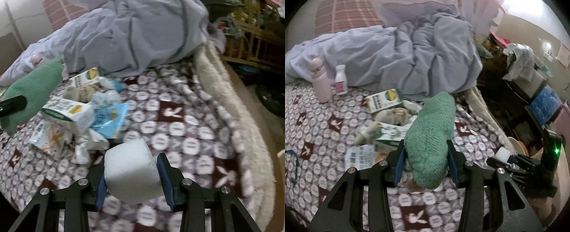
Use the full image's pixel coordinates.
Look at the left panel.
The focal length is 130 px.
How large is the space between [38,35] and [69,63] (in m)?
1.62

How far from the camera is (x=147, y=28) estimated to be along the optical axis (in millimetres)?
254

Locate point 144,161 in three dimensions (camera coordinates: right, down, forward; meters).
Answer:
(0.002, 0.028, 0.080)

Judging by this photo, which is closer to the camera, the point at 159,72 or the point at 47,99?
the point at 47,99

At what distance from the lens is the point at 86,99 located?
11.26 inches

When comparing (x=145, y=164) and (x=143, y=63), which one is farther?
(x=143, y=63)

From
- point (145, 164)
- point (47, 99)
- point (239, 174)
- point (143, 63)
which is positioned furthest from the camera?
point (143, 63)

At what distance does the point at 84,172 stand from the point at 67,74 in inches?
16.40

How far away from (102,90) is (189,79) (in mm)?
209

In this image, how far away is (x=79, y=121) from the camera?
190 mm

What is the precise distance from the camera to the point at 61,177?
18.2 centimetres

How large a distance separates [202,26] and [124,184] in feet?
1.10

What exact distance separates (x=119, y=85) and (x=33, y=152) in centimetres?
26.9

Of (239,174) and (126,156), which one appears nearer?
(126,156)

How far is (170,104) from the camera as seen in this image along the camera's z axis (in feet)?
0.83

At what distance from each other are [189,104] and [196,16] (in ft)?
0.63

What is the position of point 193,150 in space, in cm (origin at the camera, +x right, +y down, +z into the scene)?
(7.4, 4.9, 17.6)

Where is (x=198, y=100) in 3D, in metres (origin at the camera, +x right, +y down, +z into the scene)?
(0.102, -0.030, 0.226)

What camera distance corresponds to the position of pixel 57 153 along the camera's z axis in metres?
0.22

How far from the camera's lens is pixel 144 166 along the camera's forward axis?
0.08 metres

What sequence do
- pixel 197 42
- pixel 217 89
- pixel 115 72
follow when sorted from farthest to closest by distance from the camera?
pixel 115 72
pixel 197 42
pixel 217 89

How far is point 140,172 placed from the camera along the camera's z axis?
79 mm

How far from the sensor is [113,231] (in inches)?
4.39
